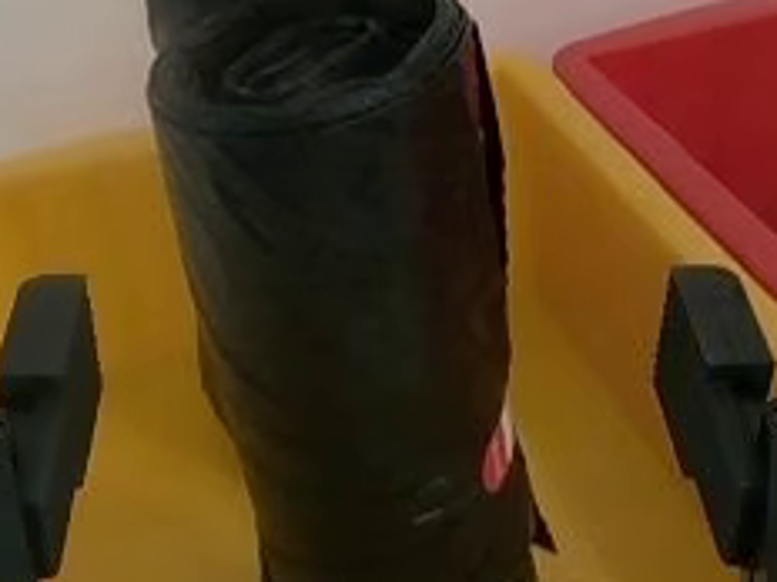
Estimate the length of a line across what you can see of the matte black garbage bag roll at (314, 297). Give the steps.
Real span: about 4.5 cm
Endpoints: (200, 314), (505, 270)
Span in pixels = sqrt((505 - 200)^2 + (314 - 270)^2) = 308 px
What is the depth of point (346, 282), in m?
0.176
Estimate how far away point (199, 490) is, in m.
0.350
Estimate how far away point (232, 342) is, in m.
0.190
